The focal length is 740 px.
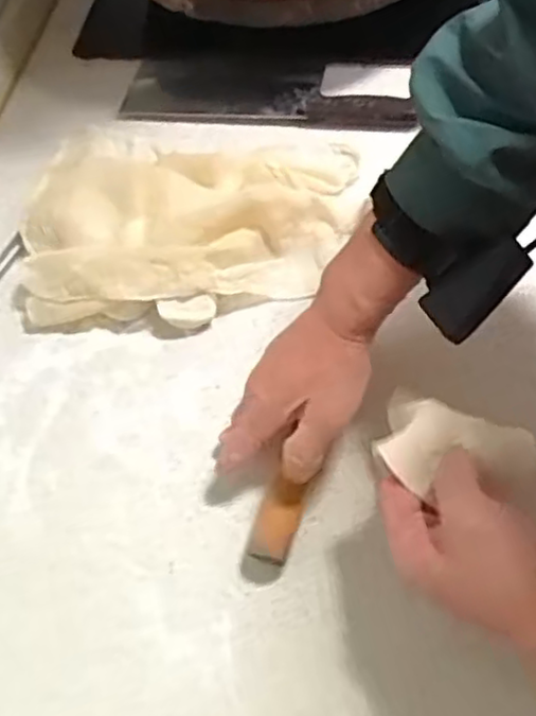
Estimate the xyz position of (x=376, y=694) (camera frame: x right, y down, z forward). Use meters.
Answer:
(0.068, 0.193, 0.478)

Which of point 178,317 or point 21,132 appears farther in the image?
point 21,132

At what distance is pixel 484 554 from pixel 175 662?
226 mm

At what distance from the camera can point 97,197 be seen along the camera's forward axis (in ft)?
2.028

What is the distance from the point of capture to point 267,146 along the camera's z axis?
0.654m

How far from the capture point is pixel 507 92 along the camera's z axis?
349 millimetres

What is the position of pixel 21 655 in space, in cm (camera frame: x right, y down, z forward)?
(-14.6, 17.4, 52.4)

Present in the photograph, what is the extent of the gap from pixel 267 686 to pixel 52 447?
21.8 cm

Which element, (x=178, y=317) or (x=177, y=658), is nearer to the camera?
(x=177, y=658)

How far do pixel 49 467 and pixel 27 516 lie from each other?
0.033 metres

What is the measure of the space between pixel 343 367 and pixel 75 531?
0.721 ft

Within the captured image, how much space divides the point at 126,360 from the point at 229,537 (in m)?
0.156

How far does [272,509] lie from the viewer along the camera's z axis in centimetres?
50.2

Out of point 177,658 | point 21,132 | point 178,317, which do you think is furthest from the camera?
point 21,132

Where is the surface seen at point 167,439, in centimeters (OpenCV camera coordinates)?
(-6.8, 5.2, 56.6)

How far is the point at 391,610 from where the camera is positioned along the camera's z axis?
49.6 centimetres

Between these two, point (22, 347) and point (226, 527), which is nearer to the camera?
point (226, 527)

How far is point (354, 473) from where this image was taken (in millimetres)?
528

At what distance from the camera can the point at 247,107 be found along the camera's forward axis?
2.166 feet

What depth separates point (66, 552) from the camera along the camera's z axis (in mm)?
544

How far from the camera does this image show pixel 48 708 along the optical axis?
511 millimetres

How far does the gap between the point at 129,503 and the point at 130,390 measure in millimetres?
81

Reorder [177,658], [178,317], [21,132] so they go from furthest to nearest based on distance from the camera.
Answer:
[21,132]
[178,317]
[177,658]
